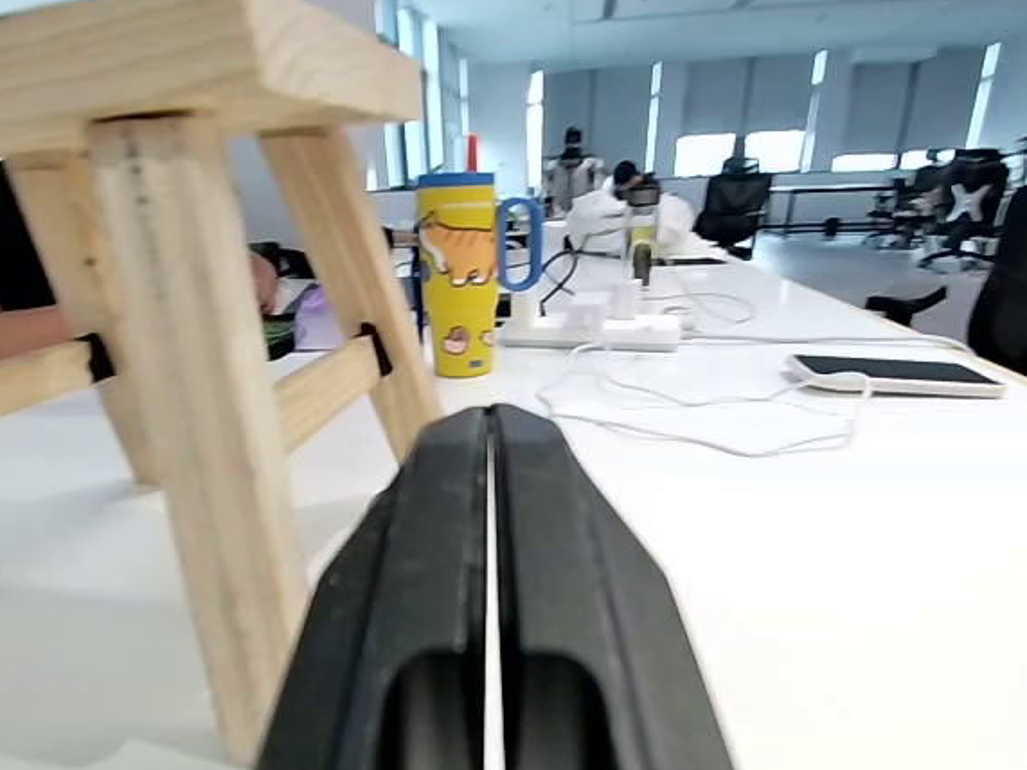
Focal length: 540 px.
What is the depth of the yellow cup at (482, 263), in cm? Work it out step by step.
Real size ≈ 19.8 cm
Edges: (476, 173), (490, 369)
Size in the image = √((490 − 476)² + (369 − 173)²) = 196 px
Depth = focal length × real size ÷ size in the image = 540 × 19.8 ÷ 196 = 54.6 cm
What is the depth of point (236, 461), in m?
0.149
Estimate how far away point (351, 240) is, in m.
0.252
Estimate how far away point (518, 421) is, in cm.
8.7
